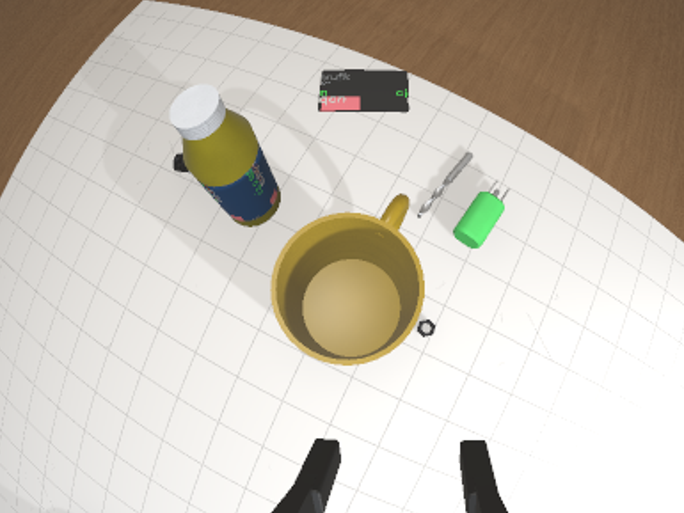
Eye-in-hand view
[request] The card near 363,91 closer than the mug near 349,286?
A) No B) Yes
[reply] A
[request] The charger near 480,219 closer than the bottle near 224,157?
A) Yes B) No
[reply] B
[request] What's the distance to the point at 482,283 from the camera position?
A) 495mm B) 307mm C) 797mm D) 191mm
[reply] B
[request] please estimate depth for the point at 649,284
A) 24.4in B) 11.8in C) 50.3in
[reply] B
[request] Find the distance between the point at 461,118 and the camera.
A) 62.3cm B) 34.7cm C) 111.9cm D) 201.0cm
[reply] B
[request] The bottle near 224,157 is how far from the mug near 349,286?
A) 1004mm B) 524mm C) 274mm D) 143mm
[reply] D
